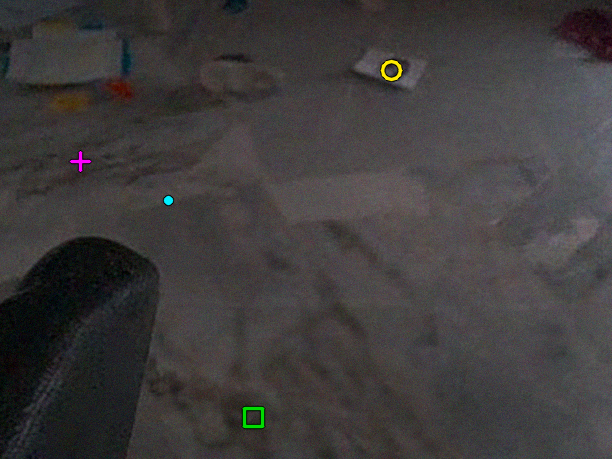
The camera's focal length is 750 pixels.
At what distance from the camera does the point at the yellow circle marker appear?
1.591 metres.

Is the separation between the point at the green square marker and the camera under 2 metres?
Yes.

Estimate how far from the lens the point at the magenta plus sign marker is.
1.283 metres.

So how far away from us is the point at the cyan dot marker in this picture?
1.234 metres.

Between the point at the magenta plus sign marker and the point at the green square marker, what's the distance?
0.572 metres.

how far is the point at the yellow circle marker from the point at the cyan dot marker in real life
0.610 metres.

